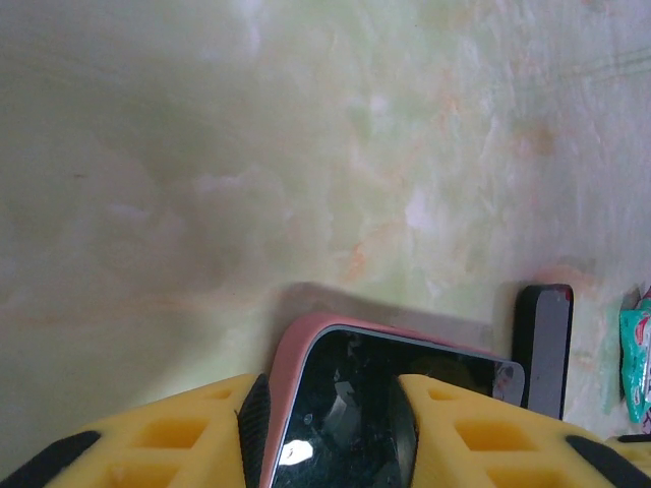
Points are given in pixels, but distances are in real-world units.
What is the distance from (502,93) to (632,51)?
34.3 centimetres

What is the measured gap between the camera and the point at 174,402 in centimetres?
7.4

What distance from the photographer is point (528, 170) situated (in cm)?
24.9

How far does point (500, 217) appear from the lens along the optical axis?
0.225m

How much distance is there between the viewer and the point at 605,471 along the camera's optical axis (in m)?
0.052

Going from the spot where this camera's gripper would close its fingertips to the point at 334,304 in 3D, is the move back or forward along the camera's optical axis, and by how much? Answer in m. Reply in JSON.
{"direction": "forward", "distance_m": 0.041}

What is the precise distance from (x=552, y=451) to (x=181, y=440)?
5.8 cm

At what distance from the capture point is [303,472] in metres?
0.113

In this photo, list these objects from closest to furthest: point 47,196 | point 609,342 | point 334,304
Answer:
point 47,196 < point 334,304 < point 609,342

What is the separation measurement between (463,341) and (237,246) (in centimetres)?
13.9

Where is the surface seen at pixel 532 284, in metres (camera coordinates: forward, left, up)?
(0.262, -0.137, -0.027)

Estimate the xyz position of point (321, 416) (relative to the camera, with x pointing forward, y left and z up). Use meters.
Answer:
(0.117, 0.001, -0.051)

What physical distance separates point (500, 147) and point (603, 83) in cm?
23.0

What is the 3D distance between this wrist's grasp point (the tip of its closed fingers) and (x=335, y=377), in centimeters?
2.7

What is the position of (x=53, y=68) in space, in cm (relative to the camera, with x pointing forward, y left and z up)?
(7.9, 5.4, 3.5)

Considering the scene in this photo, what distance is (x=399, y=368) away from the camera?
0.139 metres

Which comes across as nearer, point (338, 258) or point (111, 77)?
point (111, 77)

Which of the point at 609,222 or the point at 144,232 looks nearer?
the point at 144,232

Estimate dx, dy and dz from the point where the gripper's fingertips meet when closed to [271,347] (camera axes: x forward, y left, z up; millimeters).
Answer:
(24, 17, -1)

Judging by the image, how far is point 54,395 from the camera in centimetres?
8.2

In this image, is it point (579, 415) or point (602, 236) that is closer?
point (579, 415)

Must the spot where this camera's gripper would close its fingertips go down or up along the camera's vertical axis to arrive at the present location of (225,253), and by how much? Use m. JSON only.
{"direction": "up", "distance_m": 0.027}

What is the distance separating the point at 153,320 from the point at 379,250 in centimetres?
8.6

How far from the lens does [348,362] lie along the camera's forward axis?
0.403 ft

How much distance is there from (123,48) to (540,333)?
0.833ft

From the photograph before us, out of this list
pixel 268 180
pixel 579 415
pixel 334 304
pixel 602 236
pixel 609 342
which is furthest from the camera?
pixel 609 342

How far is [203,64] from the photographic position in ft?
0.330
